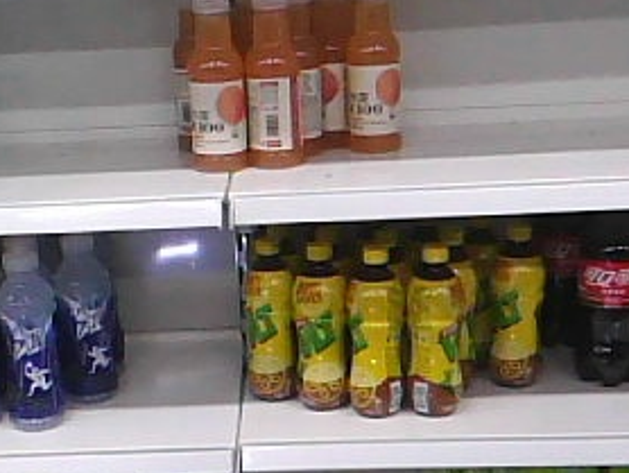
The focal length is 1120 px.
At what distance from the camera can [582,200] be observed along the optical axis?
3.898ft

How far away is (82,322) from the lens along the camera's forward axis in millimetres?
1371

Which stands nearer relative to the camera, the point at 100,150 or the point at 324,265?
the point at 324,265

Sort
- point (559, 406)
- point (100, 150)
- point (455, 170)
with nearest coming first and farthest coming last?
point (455, 170) → point (559, 406) → point (100, 150)

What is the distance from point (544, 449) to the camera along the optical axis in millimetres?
1270

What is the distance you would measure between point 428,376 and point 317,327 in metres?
0.141

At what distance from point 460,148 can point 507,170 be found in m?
0.130

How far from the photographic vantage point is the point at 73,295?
1356 mm

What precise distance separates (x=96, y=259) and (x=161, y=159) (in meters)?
0.149

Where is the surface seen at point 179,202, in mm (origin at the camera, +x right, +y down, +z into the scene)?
(-143, -36, 1182)

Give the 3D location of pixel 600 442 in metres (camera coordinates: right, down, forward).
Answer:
(0.319, 0.232, 1.270)

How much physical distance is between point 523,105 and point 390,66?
25.5 cm

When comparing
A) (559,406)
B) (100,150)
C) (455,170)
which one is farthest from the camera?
(100,150)

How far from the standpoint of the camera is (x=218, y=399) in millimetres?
1399

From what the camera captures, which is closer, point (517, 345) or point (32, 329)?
point (32, 329)

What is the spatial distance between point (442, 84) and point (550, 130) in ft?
0.521

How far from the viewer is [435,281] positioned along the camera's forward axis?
1287 mm

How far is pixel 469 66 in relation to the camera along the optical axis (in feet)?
4.928

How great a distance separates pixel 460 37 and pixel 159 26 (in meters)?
0.393

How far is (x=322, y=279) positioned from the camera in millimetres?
1306

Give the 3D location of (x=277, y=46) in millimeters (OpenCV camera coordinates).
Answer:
(-43, -212, 1271)

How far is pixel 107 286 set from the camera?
4.568 ft

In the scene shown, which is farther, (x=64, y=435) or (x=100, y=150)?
(x=100, y=150)
